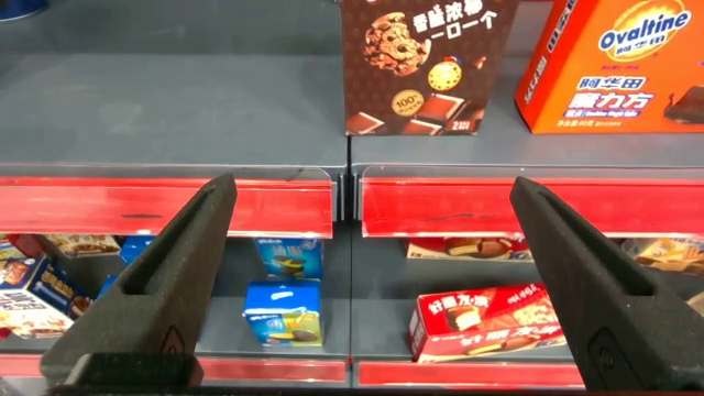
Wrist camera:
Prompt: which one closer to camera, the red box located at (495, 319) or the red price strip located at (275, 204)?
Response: Going with the red price strip.

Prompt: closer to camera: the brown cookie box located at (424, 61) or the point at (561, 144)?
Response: The brown cookie box located at (424, 61).

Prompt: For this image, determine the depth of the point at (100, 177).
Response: The point at (100, 177) sits about 9.1 in away.

